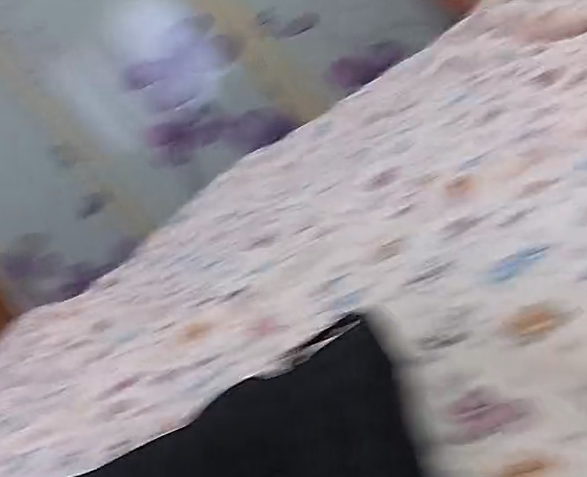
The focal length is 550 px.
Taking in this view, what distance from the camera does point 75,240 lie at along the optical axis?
91.97 inches

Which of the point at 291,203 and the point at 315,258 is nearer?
the point at 315,258

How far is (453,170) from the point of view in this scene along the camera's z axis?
53.0 centimetres

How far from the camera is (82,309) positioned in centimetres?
110.4

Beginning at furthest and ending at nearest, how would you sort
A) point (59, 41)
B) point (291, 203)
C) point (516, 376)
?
1. point (59, 41)
2. point (291, 203)
3. point (516, 376)

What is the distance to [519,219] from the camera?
0.377 meters

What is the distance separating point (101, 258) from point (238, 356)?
2.081 m

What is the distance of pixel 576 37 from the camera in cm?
66.8

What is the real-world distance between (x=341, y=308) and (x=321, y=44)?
6.323 feet

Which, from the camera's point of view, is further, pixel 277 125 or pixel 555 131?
pixel 277 125

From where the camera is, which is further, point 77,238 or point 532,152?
point 77,238

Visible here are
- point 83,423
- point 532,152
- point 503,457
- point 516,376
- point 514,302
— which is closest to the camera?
point 503,457

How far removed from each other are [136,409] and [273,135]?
184.3cm

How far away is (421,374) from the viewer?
0.954 ft

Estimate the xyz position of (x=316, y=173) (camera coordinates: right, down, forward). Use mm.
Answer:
(40, -108, 915)

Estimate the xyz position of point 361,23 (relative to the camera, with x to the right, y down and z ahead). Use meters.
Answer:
(0.307, -0.882, 2.119)

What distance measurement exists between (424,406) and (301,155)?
0.902 metres

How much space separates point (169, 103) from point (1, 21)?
2.781ft

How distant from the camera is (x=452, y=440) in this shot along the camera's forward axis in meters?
0.233

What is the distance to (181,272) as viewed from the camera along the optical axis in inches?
37.32

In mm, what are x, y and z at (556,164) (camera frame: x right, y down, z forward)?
(217, -71, 415)

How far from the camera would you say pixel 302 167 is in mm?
1039

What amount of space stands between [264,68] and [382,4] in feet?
1.848
